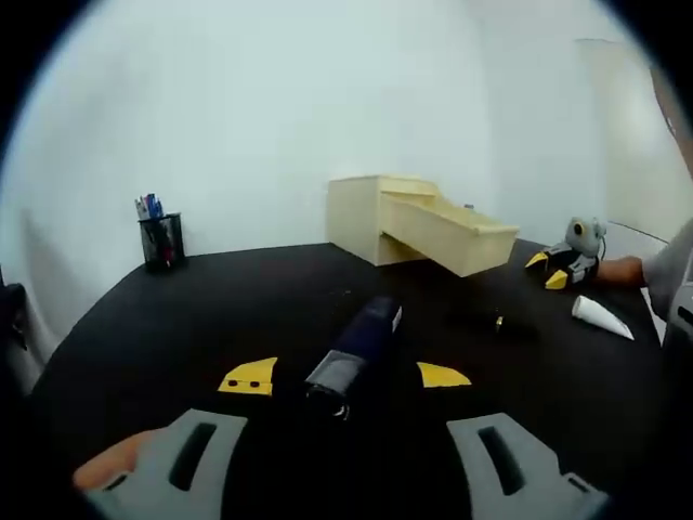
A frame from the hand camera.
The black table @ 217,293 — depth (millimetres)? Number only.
252
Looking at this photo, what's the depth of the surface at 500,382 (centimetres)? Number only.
11.6
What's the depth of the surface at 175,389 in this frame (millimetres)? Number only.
100
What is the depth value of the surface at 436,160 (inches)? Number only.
25.5
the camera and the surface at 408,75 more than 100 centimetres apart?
no
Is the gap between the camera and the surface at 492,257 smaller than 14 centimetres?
no
